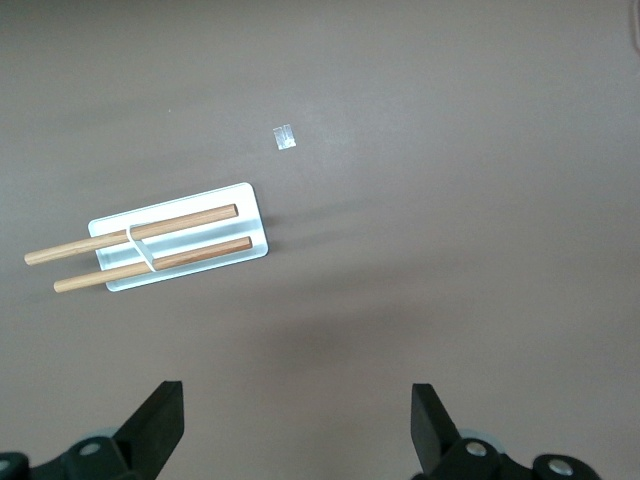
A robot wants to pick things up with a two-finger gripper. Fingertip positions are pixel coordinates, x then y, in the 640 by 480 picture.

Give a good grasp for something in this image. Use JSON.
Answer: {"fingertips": [[158, 210], [174, 242]]}

